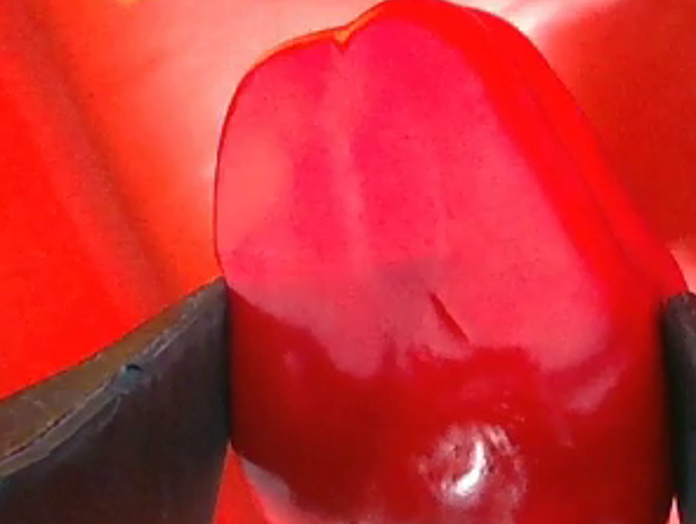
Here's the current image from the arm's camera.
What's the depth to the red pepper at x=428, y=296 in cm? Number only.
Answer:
12.4
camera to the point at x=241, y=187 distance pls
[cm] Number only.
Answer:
13.9
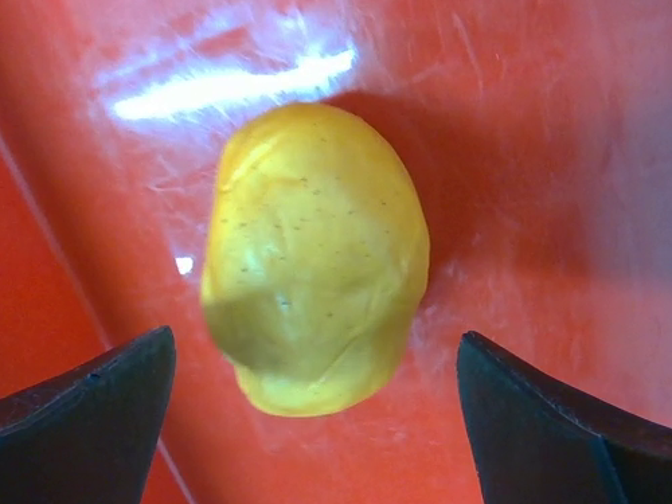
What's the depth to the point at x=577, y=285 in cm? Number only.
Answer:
17.1
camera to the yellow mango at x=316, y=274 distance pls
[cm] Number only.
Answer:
13.3
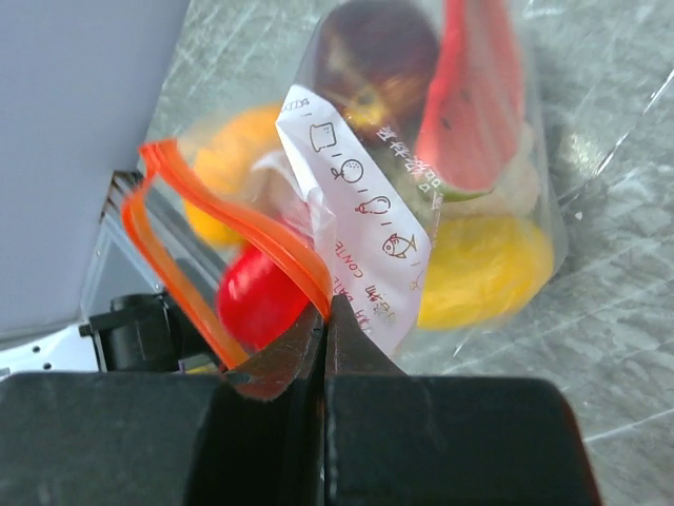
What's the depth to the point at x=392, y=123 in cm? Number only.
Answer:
16.5
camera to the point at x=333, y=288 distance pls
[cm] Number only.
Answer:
14.8
